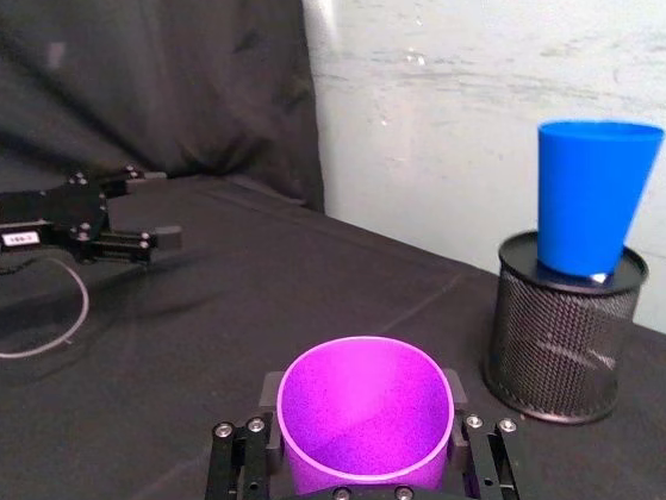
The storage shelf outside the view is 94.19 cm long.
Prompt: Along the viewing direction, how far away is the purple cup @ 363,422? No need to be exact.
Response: The depth is 17 cm.

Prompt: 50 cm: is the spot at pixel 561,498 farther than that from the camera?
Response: no

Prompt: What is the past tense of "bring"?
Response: The past tense of "bring" is "brought".

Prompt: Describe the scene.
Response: A gripper holds a cup above a surface covered in dark cloth. To the right, another cup rests on a mesh container near a pale wall. Part of another robot gripper is visible on the left, in front of a dark curtain.

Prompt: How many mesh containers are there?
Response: There is one mesh container.

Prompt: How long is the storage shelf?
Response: 94.19 cm

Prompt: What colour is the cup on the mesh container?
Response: The cup on the mesh container is blue.

